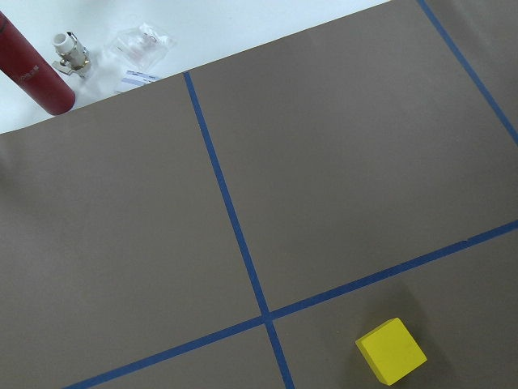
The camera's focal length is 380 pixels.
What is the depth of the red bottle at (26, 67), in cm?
61.6
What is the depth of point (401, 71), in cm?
57.0
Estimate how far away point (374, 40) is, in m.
0.594
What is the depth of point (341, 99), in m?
0.564
